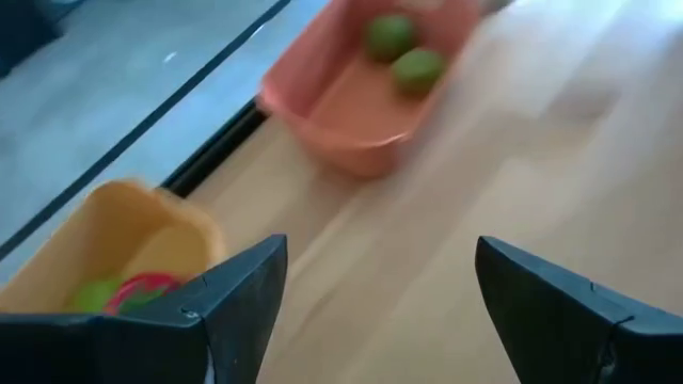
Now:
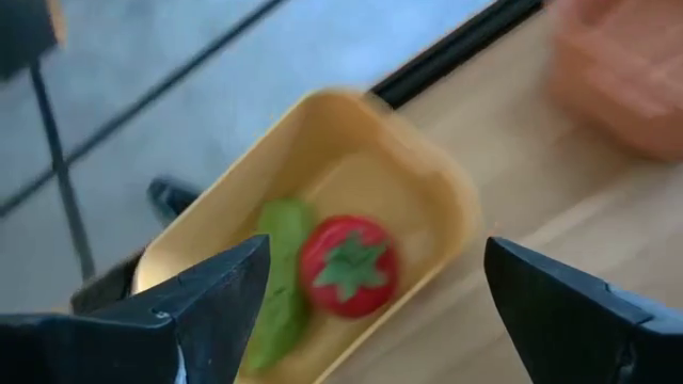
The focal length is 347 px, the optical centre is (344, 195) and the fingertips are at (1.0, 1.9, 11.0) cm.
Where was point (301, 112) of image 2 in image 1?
[94, 199]
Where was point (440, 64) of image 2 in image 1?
[209, 156]
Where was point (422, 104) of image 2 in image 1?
[206, 186]
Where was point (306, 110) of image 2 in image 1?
[98, 197]
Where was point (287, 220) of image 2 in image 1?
[99, 293]
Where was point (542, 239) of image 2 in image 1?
[312, 253]
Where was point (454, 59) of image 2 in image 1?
[220, 150]
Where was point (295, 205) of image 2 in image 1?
[110, 281]
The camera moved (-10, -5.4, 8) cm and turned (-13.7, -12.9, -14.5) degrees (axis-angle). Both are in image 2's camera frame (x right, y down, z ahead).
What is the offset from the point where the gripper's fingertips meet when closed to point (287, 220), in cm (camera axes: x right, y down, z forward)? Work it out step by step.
Same point in image 1: (99, 293)
Lens distortion: small
Corrected for the turn = (99, 293) rotated by (13.7, 12.9, 14.5) degrees = (200, 156)
Parallax in x = 200 − 287 = -87 px
Pixels from centre = 200 − 344 = -144 px
Depth = (focal length × move right − pixels from centre × move ahead) / parallax = (347 × (-10) − (-144) × 8) / (-87) = (-3470 − (-1152)) / (-87) = -2318 / (-87) = 26.6 cm
Right of the camera = (x − centre x) × depth / focal length = (287 − 344) × 26.6 / 347 = -4.4 cm
Down from the camera = (y − centre y) × depth / focal length = (220 − 195) × 26.6 / 347 = 1.9 cm
Offset = (right, down, depth) − fingertips = (-4.4, 1.9, 26.6) − (1.0, 1.9, 11.0) = (-5.4, 0.0, 15.6) cm
Between the fingers? no
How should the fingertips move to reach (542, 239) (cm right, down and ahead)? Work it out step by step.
Same point in image 1: (312, 253)
Lens distortion: small
Corrected for the turn = (312, 253) rotated by (13.7, 12.9, 14.5) degrees = (387, 170)
Parallax in x = 387 − 542 = -155 px
Pixels from centre = 387 − 344 = 43 px
Depth = (focal length × move right − pixels from centre × move ahead) / parallax = (347 × (-10) − 43 × 8) / (-155) = (-3470 − 344) / (-155) = -3814 / (-155) = 24.6 cm
Right of the camera ≈ 14.2 cm
Down from the camera ≈ 3.2 cm
Offset = (right, down, depth) − fingertips = (14.2, 3.2, 24.6) − (1.0, 1.9, 11.0) = (13.2, 1.3, 13.6) cm
Between the fingers? no
